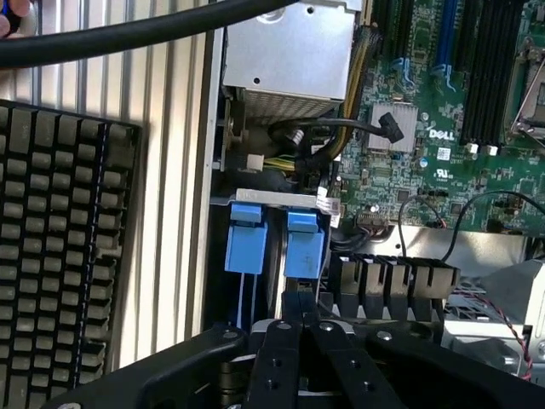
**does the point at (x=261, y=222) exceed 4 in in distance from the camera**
Yes

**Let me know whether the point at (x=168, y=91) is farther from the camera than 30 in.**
No

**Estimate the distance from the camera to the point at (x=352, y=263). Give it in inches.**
10.3

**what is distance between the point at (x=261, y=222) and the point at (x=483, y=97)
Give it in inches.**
10.9

